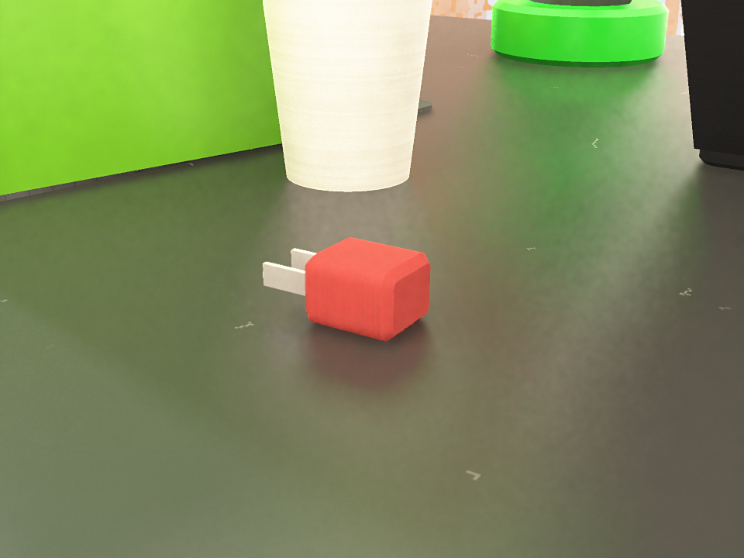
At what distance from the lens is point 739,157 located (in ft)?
1.33

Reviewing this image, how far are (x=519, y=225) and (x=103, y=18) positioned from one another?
168mm

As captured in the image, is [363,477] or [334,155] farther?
[334,155]

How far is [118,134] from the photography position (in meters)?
0.39

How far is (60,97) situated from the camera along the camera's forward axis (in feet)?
1.20

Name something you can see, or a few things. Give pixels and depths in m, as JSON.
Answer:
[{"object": "plug", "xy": [358, 286], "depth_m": 0.248}]

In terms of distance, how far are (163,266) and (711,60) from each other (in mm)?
215

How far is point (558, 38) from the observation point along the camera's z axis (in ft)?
2.07

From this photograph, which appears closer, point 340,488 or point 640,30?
point 340,488

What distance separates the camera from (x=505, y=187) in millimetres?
383

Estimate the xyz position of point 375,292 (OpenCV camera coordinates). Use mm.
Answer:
(1, 3, 246)

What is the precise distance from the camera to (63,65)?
36.3cm

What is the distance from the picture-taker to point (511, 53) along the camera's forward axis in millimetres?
654

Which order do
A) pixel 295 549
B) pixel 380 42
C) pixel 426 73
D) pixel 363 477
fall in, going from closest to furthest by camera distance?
pixel 295 549 < pixel 363 477 < pixel 380 42 < pixel 426 73

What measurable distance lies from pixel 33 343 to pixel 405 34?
17.6 centimetres

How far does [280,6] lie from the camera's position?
0.35 m

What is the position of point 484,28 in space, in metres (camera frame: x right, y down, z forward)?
(0.090, -0.200, 0.806)

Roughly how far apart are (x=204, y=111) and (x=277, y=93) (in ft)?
0.14
